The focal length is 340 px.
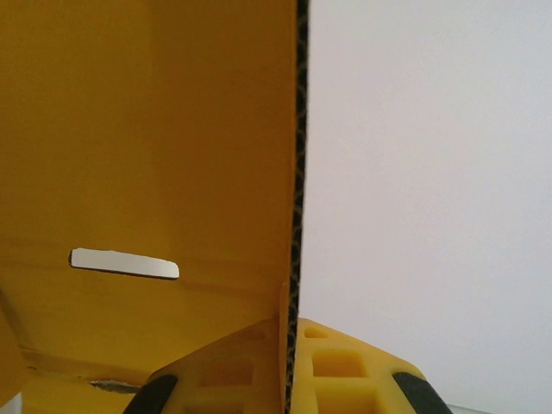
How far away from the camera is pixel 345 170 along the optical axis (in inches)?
14.73

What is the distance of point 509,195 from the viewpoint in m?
0.34

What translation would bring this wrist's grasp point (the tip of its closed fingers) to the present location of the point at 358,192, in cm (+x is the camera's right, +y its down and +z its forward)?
(8.9, -5.1, 28.4)

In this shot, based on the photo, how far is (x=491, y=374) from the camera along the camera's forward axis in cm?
39.8

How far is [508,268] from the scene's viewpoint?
0.36 metres

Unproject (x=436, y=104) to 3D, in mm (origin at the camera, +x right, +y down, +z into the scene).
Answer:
(159, -102, 335)

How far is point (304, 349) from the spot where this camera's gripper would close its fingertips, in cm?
2.2

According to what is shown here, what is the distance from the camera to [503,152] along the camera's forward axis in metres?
0.33

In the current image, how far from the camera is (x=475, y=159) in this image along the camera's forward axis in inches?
13.39

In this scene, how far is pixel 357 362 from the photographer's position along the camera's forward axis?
6.9 centimetres

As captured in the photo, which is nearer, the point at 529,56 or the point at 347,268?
the point at 529,56

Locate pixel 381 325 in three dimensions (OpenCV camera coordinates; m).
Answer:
(0.127, 0.146, 0.412)

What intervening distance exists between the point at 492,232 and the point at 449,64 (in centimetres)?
18.0

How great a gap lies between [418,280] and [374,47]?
0.845ft

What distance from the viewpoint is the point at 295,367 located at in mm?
65

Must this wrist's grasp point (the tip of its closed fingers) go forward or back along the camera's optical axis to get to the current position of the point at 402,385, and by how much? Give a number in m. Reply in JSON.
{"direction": "back", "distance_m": 0.035}

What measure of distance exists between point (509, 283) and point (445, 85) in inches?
8.84

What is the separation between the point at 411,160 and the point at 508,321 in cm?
21.5

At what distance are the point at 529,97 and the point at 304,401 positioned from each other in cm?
37.6

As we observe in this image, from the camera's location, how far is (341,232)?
0.39m

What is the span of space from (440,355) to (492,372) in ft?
0.20

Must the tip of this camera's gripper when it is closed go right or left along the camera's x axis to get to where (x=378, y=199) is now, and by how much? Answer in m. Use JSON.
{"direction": "right", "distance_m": 0.110}

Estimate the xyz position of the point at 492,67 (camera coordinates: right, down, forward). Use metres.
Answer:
(0.204, -0.131, 0.316)
